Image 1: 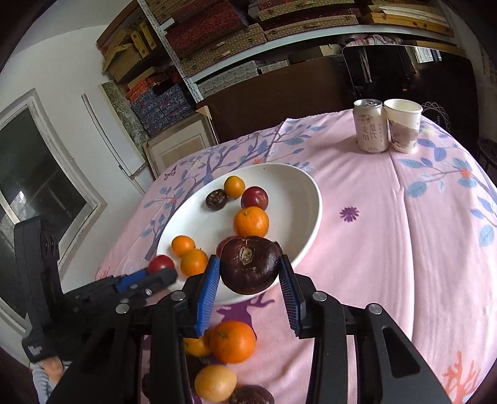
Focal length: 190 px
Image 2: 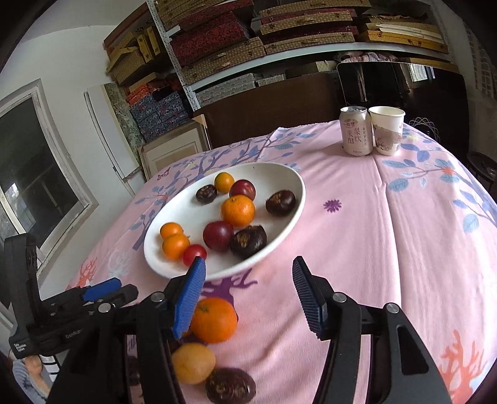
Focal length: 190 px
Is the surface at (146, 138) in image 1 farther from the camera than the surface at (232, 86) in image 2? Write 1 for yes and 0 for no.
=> 1
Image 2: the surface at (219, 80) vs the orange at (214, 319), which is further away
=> the surface at (219, 80)
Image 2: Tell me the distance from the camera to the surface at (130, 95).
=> 114.6 cm
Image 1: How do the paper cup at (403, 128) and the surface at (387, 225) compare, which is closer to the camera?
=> the surface at (387, 225)
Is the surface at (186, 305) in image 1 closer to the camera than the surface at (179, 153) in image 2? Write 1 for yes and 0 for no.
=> 1
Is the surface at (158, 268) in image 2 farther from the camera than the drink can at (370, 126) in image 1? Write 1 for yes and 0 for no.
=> 0
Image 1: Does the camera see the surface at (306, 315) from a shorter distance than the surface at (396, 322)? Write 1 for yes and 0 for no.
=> 1
